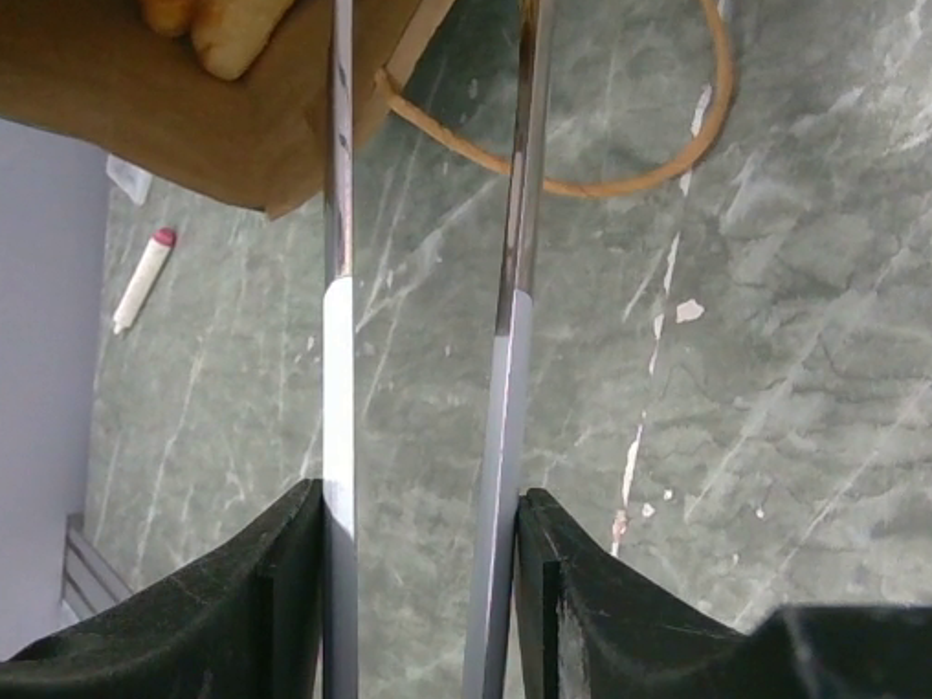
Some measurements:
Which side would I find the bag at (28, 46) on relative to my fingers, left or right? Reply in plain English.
Hmm, left.
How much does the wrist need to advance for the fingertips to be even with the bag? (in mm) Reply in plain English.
168 mm forward.
